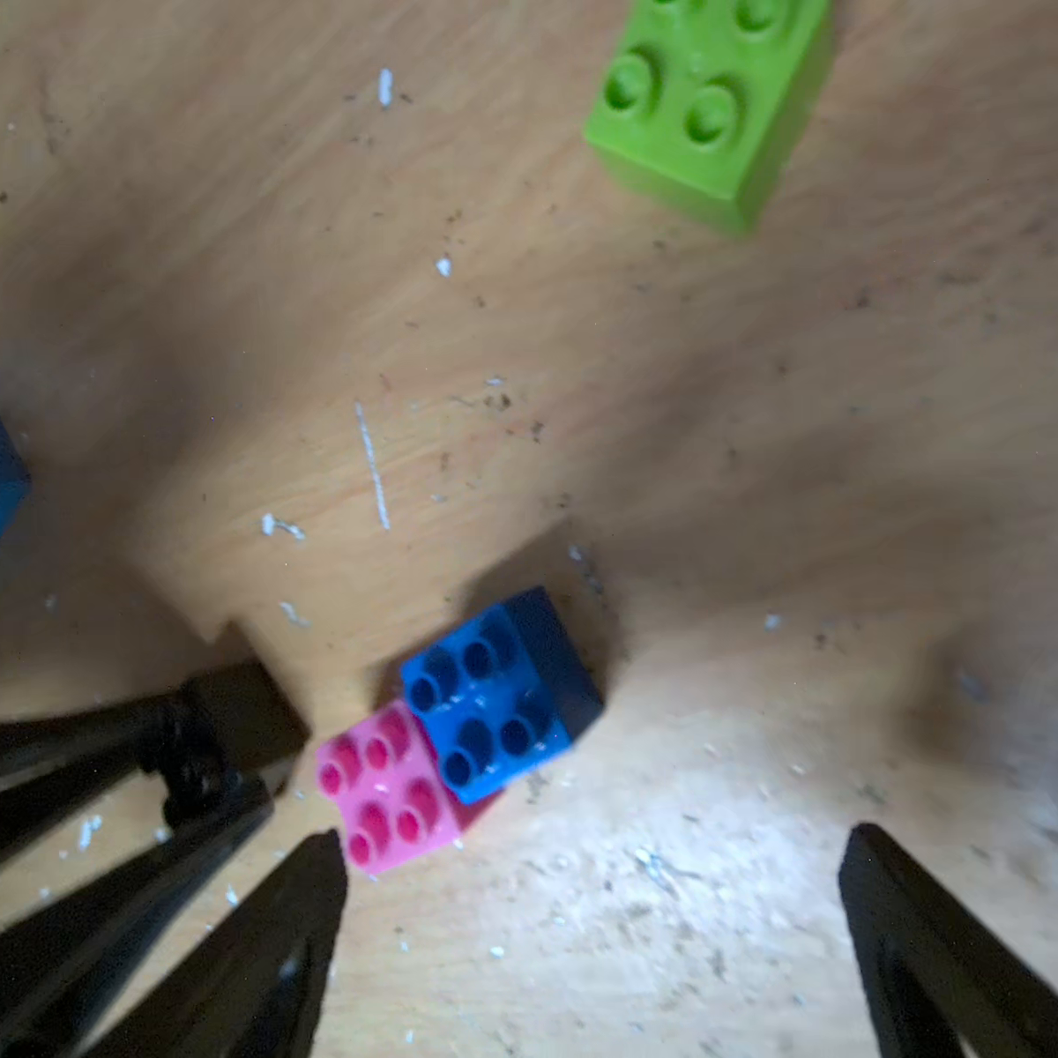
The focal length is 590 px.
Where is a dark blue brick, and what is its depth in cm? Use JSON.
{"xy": [505, 699], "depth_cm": 12.2}
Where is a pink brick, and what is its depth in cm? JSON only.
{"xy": [376, 765], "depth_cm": 13.8}
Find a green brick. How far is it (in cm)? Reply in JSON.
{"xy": [717, 71], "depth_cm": 9.7}
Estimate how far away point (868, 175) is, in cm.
10.7
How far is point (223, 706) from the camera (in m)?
0.16
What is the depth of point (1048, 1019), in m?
0.06
